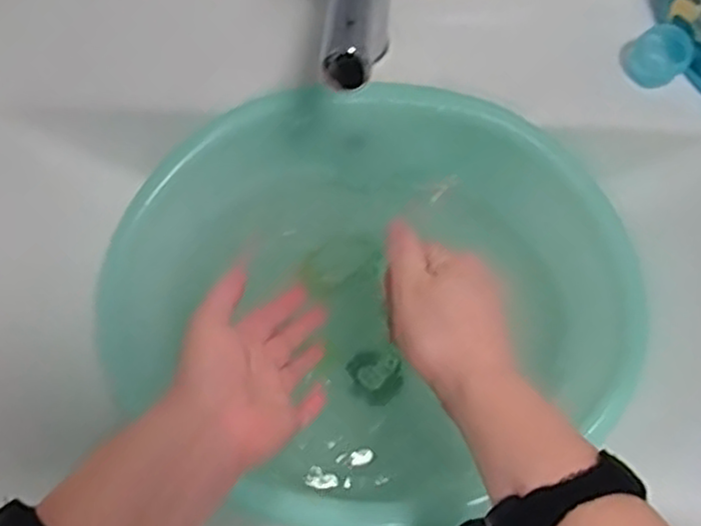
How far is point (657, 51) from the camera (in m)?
0.560
